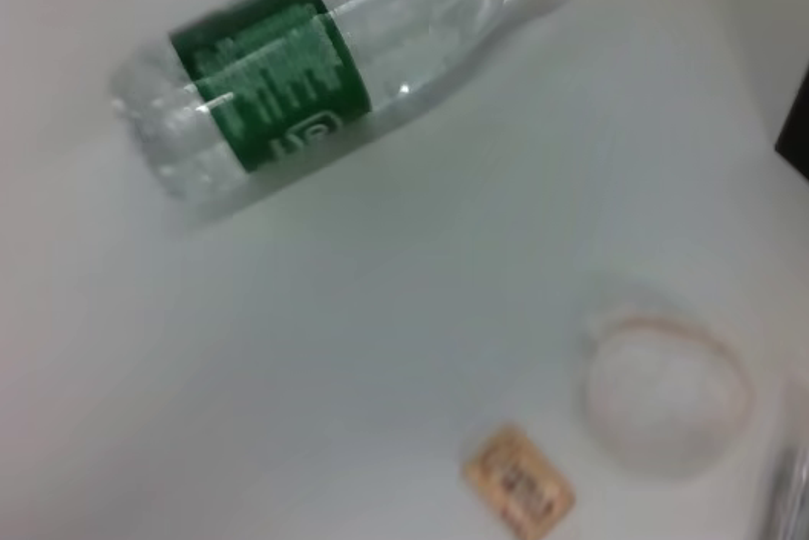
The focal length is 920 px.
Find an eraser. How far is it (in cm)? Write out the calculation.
Position in the image: (518, 487)
Opposite edges: (483, 441), (554, 526)
Size in the image = √((554 - 483)² + (526 - 441)²) = 111 px
Actual size ≈ 3.5 cm
Depth = focal length × actual size / size in the image = 920 × 3.5 / 111 = 29.0 cm
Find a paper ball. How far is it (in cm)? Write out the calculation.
Position in the image: (664, 390)
Opposite edges: (595, 346), (729, 447)
Size in the image = √((729 - 595)² + (447 - 346)²) = 168 px
Actual size ≈ 5.4 cm
Depth = focal length × actual size / size in the image = 920 × 5.4 / 168 = 29.6 cm
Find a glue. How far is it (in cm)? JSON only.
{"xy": [785, 525], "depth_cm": 29.2}
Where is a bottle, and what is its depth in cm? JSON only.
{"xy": [328, 49], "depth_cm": 33.6}
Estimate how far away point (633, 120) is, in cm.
35.9
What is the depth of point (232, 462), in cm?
31.8
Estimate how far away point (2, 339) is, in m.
0.348
